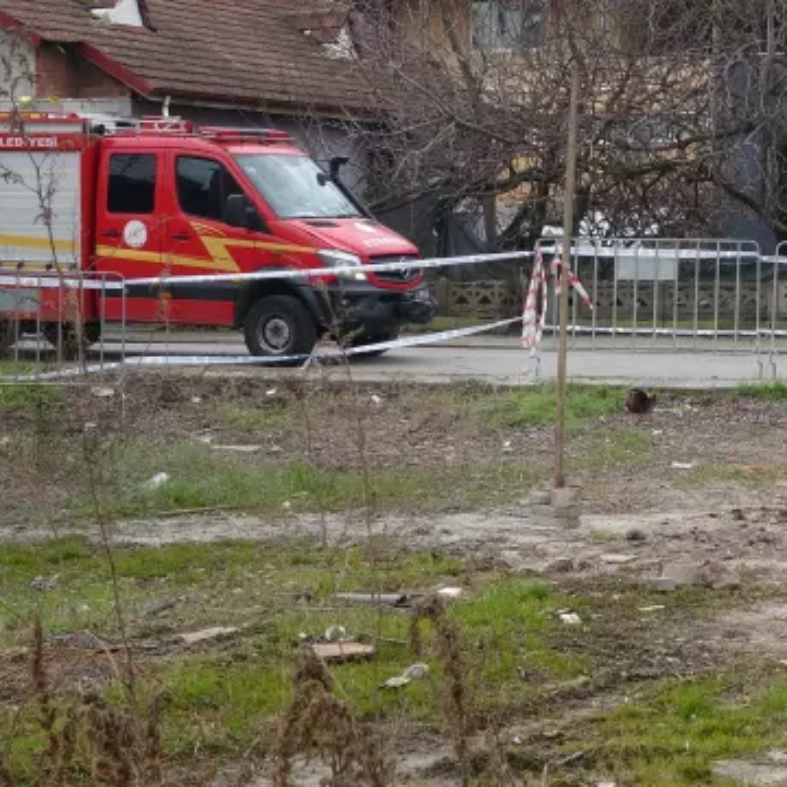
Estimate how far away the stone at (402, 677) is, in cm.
767.2
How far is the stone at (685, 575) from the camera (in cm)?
987.9
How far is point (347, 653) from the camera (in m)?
8.066
